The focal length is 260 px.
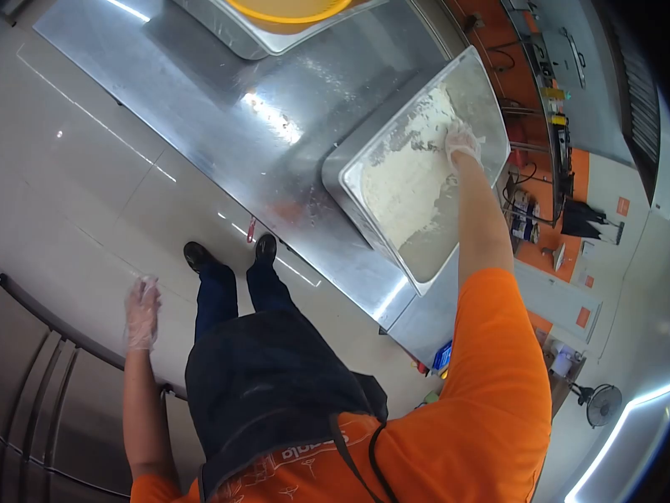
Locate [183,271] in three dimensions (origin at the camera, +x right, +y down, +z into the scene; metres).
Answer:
(-0.771, 0.097, 1.146)

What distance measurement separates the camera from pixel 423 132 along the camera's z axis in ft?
1.877

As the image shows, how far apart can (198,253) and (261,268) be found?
0.326 m

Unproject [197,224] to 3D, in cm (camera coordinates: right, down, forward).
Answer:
(-68.6, -14.6, 116.1)

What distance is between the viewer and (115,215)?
824 millimetres

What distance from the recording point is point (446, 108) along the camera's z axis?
1.944 feet

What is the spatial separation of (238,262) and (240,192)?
35.36 inches

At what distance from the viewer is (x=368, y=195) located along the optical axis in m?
0.474

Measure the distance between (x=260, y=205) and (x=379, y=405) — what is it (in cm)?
48.5

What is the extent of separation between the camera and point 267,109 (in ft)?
1.235

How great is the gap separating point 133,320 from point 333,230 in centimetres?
44.2

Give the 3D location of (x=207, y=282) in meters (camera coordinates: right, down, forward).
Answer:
(-0.568, 0.135, 1.045)

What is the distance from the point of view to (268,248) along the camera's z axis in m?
1.277

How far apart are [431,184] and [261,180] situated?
42.9 cm

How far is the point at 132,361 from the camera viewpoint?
330 millimetres

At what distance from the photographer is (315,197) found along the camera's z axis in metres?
0.478

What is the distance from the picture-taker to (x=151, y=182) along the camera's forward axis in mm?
909

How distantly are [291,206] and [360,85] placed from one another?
29.3 centimetres
